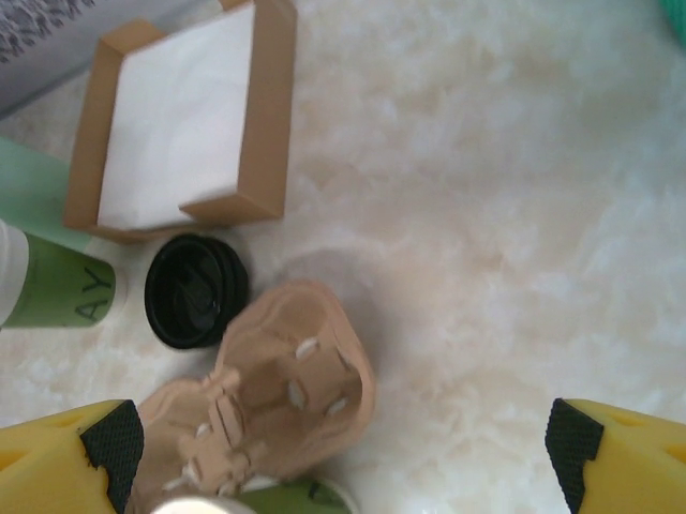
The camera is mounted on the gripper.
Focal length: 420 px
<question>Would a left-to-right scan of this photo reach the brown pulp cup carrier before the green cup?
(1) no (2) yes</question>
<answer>(1)</answer>
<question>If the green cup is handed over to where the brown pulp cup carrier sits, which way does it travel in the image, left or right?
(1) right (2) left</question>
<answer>(1)</answer>
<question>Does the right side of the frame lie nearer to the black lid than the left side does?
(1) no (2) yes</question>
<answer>(1)</answer>
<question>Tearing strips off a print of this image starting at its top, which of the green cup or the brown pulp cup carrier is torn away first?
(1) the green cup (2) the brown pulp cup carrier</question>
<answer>(1)</answer>
